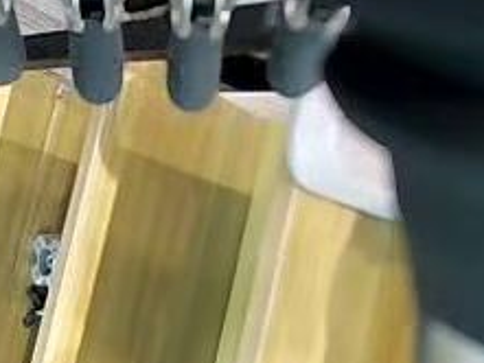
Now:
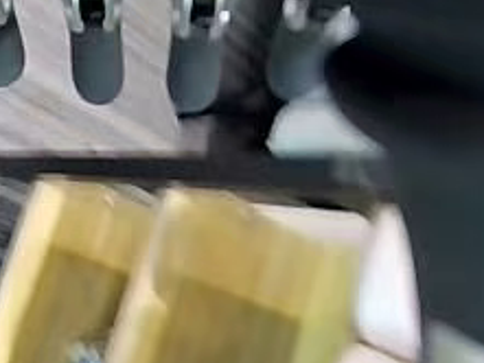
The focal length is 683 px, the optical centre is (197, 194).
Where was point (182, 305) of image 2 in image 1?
[132, 193]
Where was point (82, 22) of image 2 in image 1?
on the gripper
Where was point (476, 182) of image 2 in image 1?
on the gripper
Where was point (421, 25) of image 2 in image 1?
on the gripper
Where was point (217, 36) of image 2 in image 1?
on the gripper
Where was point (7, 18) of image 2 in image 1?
on the gripper
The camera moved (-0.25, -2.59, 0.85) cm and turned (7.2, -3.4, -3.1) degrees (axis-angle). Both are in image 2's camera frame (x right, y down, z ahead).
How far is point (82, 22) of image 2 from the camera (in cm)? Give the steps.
Same point in image 1: it moves with the camera, so can't triangulate
Depth by eye ≈ 17.4 cm
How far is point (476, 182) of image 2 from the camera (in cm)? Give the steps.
Same point in image 1: it moves with the camera, so can't triangulate
Depth by eye ≈ 6.3 cm
